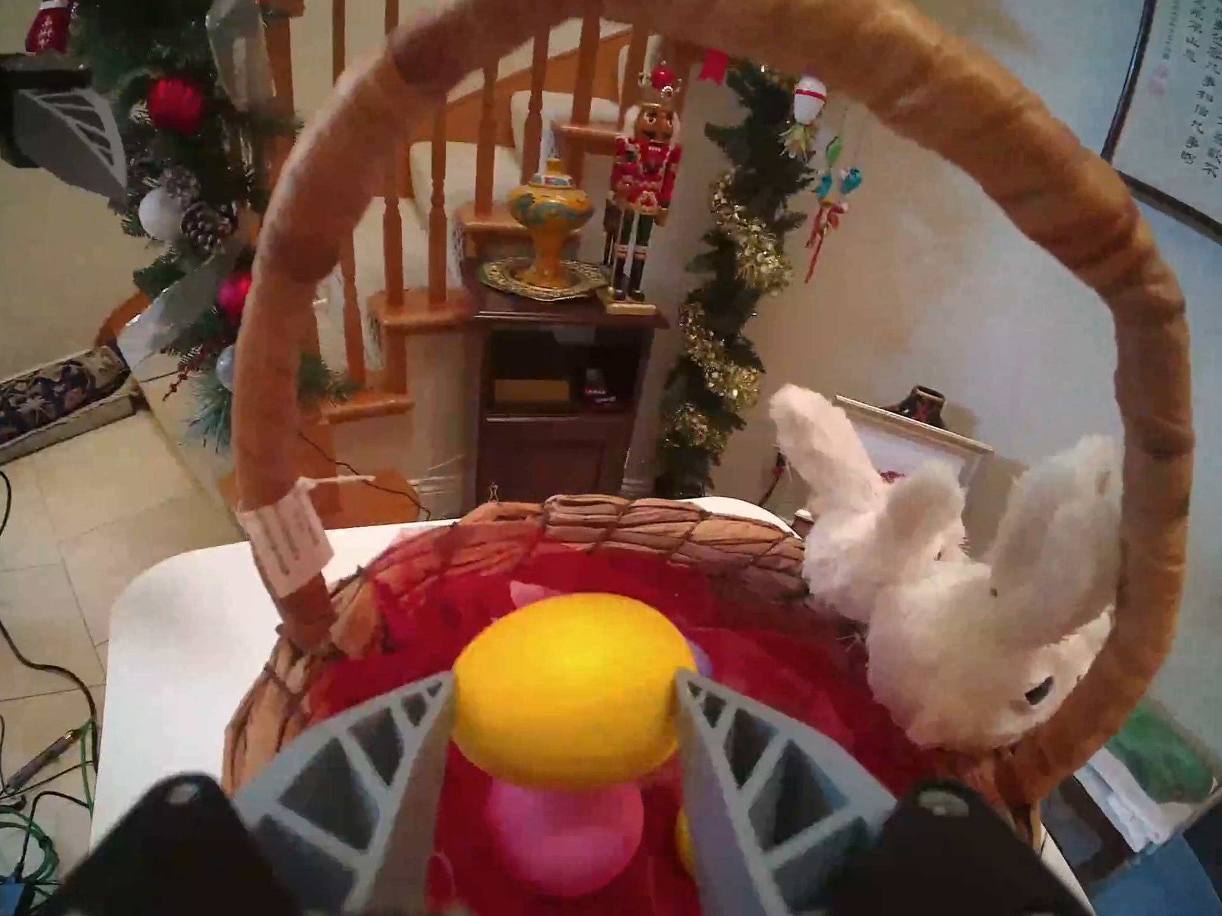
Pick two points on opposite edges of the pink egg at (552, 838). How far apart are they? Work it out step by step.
True size ≈ 3.5 cm
Edge pixels: (493, 837), (640, 841)
Size in the image = √((640 - 493)² + (841 - 837)²) = 147 px
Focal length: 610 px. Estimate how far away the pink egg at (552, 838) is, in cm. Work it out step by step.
Depth = focal length × true size / size in the image = 610 × 3.5 / 147 = 14.5 cm
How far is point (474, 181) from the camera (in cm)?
122.3
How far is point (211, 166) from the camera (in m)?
0.695
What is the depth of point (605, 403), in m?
1.144
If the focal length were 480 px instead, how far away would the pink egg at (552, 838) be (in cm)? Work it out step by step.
Depth = focal length × true size / size in the image = 480 × 3.5 / 147 = 11.4 cm
